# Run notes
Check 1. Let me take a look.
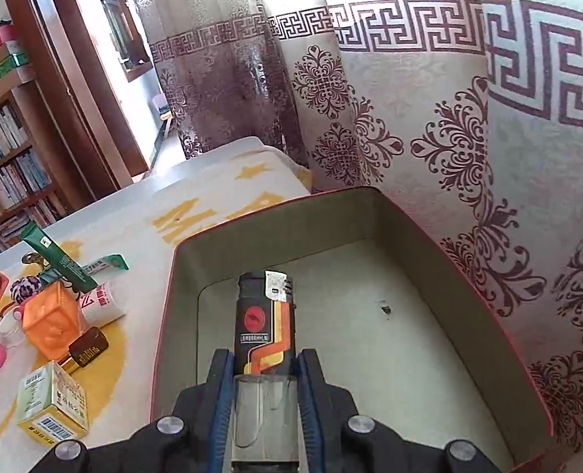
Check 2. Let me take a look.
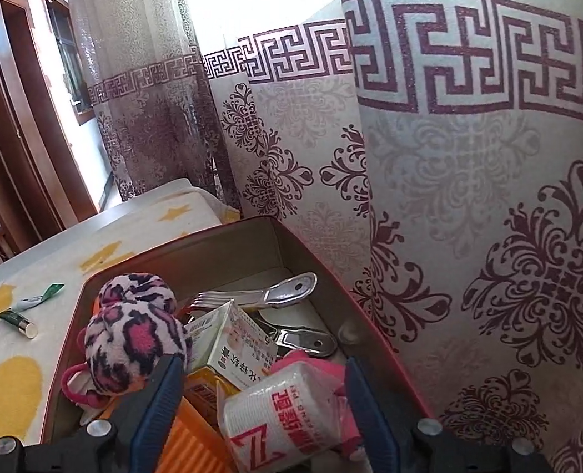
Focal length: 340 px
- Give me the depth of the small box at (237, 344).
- 167 millimeters.
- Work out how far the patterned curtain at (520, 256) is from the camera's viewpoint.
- 158 millimeters.
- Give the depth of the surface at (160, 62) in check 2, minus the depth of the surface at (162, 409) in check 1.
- 424 millimeters.
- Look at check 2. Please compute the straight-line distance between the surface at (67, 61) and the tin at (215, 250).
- 3608 millimeters.
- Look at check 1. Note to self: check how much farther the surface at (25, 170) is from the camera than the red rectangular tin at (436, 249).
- 1037 millimeters.
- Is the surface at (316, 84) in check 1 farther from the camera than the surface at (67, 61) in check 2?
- No.
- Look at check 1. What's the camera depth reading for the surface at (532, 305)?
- 163 millimeters.
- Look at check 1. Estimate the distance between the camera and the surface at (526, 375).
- 115 millimeters.
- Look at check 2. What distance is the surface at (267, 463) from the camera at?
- 108 millimeters.
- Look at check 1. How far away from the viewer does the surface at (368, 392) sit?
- 189 millimeters.
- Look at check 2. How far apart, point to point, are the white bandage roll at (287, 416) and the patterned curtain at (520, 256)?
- 148 millimeters.
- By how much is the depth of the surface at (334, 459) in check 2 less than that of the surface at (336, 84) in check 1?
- 424 millimeters.
